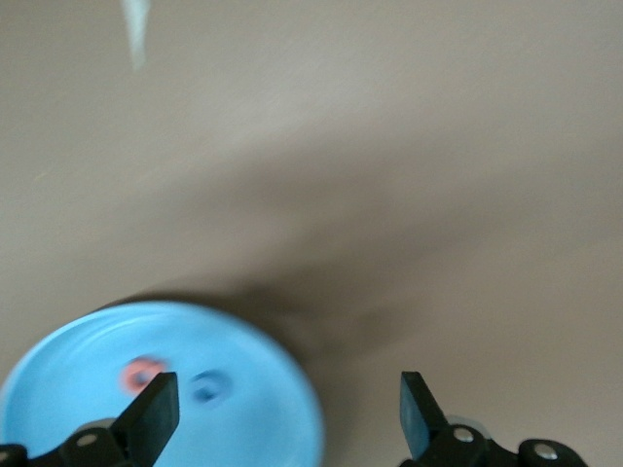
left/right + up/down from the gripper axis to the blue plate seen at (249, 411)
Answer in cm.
It's 3.4cm left and 6.3cm down in the gripper's frame.
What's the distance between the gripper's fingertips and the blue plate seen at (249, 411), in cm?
About 11.1cm straight-line.
